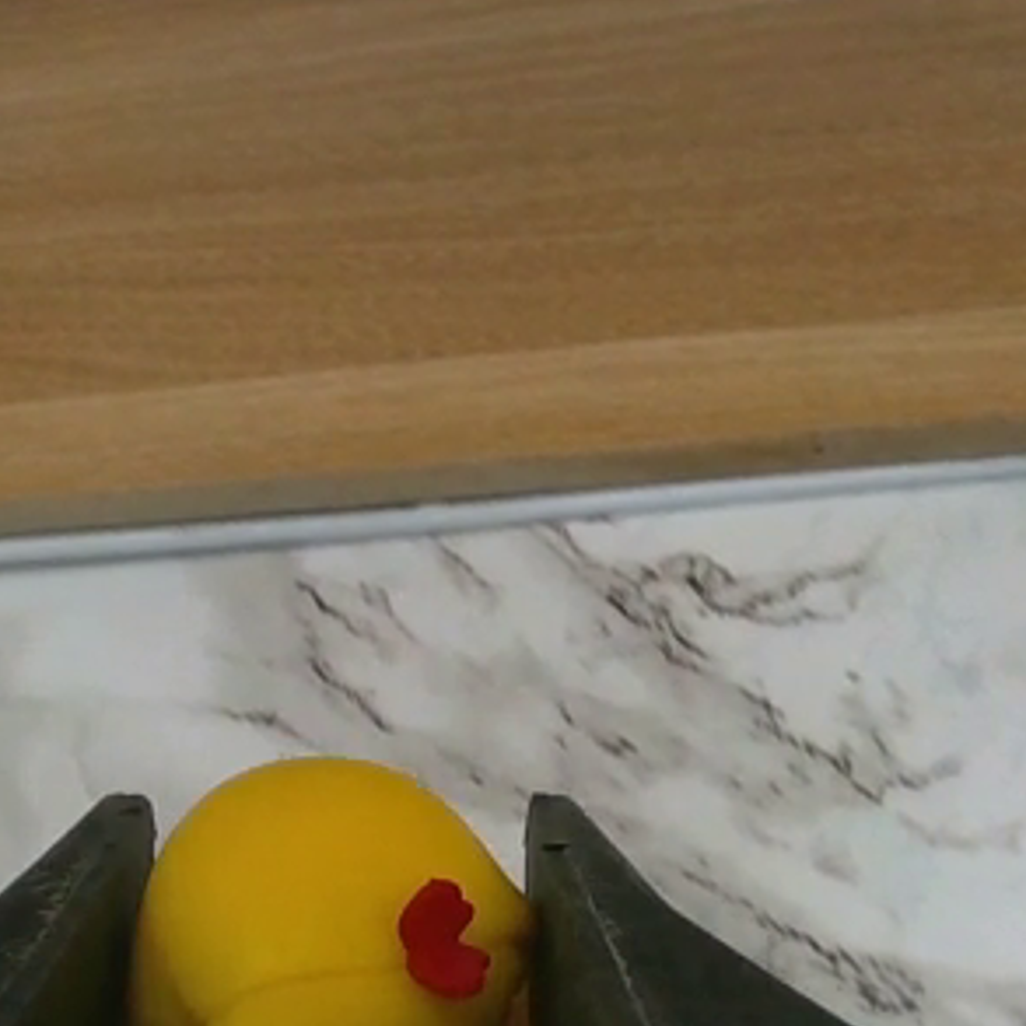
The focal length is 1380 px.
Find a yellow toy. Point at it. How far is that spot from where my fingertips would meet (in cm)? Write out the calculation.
Where the fingertips would meet: pixel (342, 837), depth: about 14.9 cm
Yellow toy: pixel (330, 961), depth: about 10.8 cm
Ahead = object depth - fingertip depth = 10.8 - 14.9 = -4.1 cm
Right of the fingertips: about 0.1 cm
Down from the fingertips: about 0.4 cm
Distance = sqrt(ahead^2 + right^2 + down^2) = sqrt((-4.1)^2 + 0.1^2 + 0.4^2) = 4.1 cm
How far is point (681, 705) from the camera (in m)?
0.186
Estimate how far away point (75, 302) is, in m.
0.227
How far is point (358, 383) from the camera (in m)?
0.208
